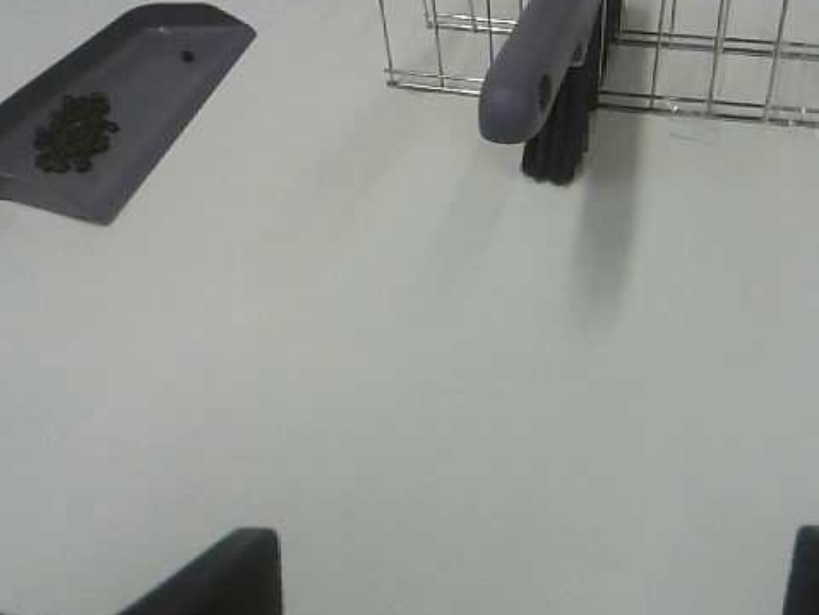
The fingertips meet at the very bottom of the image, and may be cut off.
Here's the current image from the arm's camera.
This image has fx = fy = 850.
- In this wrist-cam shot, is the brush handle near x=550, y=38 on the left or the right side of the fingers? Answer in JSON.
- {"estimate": "right"}
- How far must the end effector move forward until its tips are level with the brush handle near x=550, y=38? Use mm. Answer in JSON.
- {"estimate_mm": 315}
